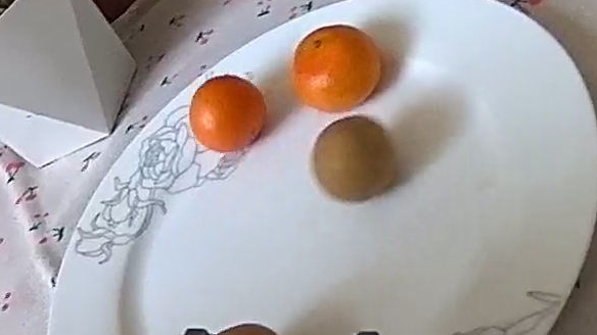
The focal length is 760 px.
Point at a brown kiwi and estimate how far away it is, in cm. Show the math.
Location: (353, 158)
Opposite edges: (338, 120), (368, 199)
Apparent span = √((368 - 338)² + (199 - 120)²) = 85 px
Actual span ≈ 2.7 cm
Depth = focal length · actual span / apparent span = 760 · 2.7 / 85 = 24.1 cm
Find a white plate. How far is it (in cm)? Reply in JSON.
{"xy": [501, 220], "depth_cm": 20.6}
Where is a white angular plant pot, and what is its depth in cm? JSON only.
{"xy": [41, 66], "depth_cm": 34.9}
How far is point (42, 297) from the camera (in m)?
0.314
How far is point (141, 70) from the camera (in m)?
0.408
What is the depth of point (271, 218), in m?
0.264
